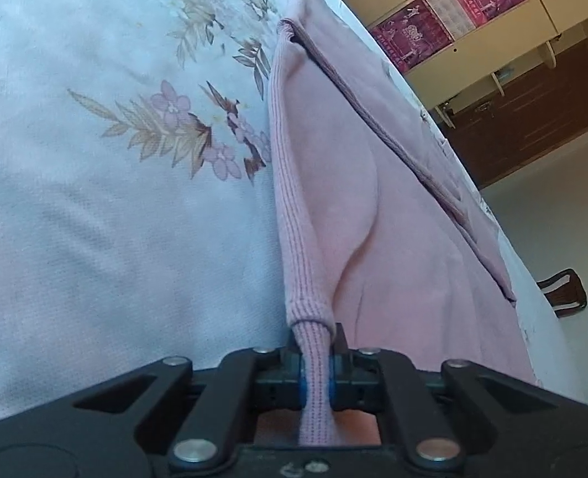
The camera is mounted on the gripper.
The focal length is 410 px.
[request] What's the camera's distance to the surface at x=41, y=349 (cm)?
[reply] It's roughly 8.5 cm from the lens.
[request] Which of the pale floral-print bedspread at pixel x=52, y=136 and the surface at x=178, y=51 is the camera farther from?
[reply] the surface at x=178, y=51
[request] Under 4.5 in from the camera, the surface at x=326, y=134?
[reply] no
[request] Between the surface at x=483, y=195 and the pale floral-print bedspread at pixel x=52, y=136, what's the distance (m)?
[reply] Around 4.033 m.
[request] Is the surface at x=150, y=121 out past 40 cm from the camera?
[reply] no
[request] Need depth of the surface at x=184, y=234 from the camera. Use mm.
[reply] That's 142 mm.
